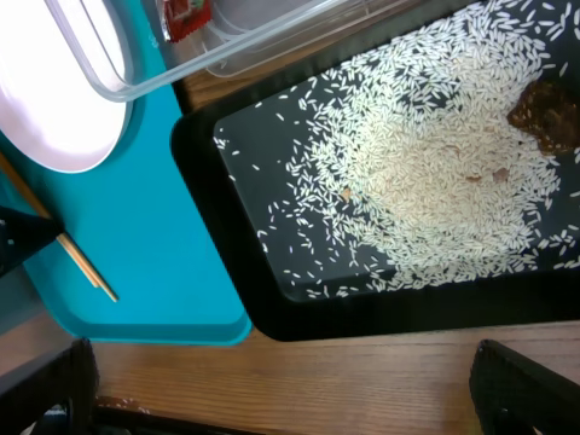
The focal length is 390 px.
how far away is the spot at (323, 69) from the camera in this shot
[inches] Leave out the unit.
9.9

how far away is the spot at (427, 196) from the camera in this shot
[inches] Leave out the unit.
10.2

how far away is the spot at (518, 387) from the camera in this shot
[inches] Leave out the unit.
3.0

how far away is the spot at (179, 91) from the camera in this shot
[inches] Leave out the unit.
11.8

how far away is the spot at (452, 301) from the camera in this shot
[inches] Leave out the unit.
10.8

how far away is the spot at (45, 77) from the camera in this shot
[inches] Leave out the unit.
13.4

